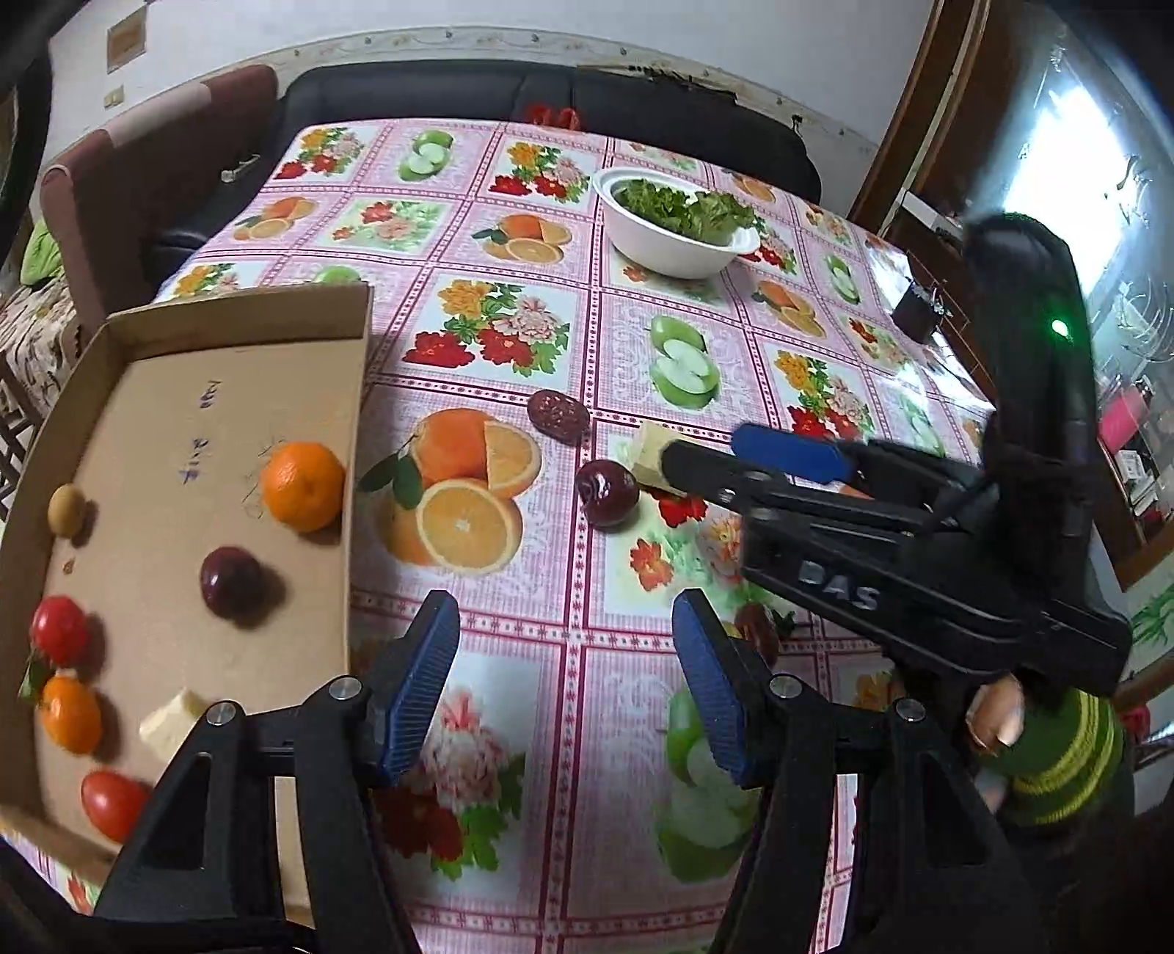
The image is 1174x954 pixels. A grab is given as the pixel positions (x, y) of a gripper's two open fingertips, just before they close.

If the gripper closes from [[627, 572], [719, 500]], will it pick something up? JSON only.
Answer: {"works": false, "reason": "misses"}

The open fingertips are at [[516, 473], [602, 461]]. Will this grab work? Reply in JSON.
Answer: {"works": false, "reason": "slips"}

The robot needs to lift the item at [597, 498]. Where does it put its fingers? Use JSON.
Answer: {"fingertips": [[535, 517], [657, 480]]}

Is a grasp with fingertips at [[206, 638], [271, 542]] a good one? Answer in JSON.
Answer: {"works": true}

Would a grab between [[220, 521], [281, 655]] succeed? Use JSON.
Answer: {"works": true}

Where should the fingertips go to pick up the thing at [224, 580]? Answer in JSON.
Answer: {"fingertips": [[216, 531], [268, 652]]}

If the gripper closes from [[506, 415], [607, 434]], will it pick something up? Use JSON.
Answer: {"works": true}

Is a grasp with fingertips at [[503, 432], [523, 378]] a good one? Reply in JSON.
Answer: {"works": false, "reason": "slips"}

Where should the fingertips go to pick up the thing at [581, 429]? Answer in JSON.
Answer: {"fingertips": [[509, 406], [604, 437]]}

